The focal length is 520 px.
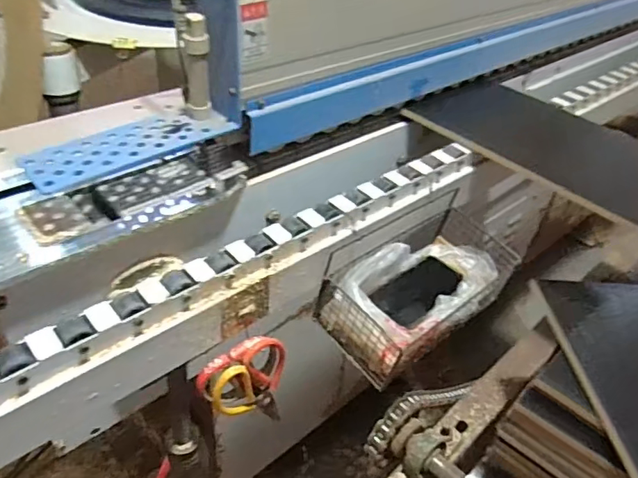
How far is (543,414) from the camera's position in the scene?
0.539 meters

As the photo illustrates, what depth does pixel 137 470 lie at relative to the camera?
4.209ft

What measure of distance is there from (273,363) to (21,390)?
291 mm

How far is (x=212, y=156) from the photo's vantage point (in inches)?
26.36

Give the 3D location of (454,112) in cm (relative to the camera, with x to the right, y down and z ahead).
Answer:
(32.8, -30.8, 127.1)

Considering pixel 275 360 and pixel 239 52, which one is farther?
pixel 275 360

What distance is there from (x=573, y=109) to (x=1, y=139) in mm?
911

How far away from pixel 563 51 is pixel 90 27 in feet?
3.326

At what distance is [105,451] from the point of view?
1.284 m

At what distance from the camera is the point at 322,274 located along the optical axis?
642 millimetres

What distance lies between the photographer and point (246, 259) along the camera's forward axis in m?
0.544

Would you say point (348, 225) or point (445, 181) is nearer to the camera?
point (348, 225)

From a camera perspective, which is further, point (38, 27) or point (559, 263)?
point (559, 263)

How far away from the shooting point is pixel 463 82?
930 mm

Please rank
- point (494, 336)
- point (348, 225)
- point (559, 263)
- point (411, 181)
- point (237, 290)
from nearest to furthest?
point (237, 290), point (348, 225), point (411, 181), point (494, 336), point (559, 263)

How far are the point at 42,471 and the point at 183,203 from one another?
37.40 inches

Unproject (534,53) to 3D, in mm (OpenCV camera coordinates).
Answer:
(440, -379, 1070)

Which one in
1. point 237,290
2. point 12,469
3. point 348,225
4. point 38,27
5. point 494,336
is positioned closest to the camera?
point 237,290

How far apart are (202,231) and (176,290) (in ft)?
0.528

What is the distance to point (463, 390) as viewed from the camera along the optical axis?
0.794 metres

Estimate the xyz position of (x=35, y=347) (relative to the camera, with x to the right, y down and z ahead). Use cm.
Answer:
(-23.5, 9.0, 43.4)

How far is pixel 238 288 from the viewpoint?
54.4 centimetres

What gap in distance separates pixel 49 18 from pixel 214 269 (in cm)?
81.1
